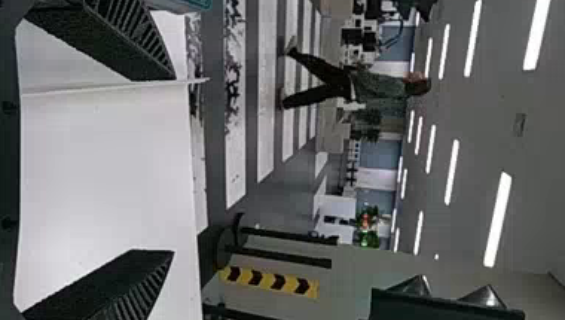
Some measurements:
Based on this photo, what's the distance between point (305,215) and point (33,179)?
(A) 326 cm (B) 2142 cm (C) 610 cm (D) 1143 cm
(C) 610 cm
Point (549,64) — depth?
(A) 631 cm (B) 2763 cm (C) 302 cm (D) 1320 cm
(C) 302 cm
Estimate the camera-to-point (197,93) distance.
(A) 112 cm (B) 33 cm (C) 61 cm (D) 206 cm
(D) 206 cm
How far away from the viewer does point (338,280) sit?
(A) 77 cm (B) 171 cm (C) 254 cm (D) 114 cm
(C) 254 cm
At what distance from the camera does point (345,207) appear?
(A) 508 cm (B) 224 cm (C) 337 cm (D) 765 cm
(D) 765 cm
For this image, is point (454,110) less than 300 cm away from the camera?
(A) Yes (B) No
(B) No
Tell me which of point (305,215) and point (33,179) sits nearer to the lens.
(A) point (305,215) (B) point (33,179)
(B) point (33,179)
